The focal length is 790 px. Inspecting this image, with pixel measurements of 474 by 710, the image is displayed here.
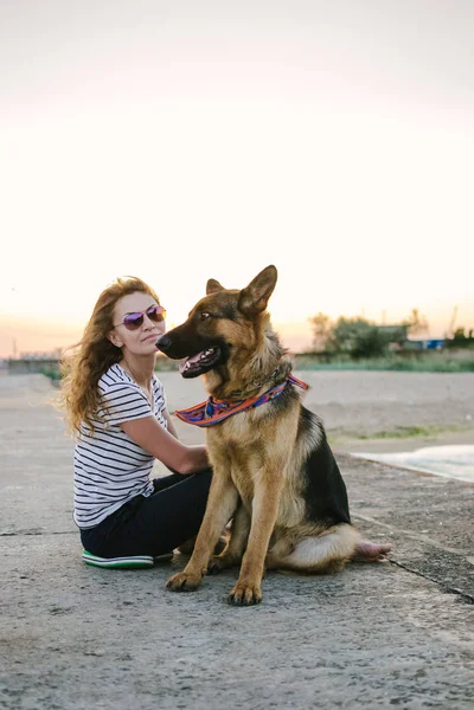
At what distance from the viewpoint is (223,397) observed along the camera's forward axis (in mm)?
4094

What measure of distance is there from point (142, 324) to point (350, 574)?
5.73 feet

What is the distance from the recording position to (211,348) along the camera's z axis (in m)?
3.96

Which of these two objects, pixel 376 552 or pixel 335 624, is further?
pixel 376 552

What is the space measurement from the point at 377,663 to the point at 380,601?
2.67ft

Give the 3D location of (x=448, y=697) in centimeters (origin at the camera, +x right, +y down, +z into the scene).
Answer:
(66, 108, 247)

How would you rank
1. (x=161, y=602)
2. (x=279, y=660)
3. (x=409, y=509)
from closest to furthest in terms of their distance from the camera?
1. (x=279, y=660)
2. (x=161, y=602)
3. (x=409, y=509)

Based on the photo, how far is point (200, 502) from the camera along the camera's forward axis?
14.0 ft

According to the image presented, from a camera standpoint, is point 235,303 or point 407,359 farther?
point 407,359

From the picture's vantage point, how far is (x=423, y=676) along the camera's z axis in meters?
2.65

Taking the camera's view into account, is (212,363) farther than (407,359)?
No

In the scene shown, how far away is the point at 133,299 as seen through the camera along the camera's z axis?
175 inches

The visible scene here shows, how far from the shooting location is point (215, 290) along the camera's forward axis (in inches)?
171

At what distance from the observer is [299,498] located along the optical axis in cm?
413

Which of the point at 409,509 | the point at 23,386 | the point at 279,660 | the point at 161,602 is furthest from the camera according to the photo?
the point at 23,386

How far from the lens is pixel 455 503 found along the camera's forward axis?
6109mm

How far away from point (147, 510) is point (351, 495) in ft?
9.29

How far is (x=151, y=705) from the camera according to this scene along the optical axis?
245 cm

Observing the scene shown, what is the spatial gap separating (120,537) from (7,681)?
62.5 inches

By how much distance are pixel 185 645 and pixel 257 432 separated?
1193 millimetres

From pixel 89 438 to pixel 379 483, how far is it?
11.9ft

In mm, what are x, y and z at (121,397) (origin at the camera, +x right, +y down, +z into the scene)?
(-612, 223, 4160)

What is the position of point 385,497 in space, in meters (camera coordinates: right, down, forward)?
(1.23, 1.18, 6.50)
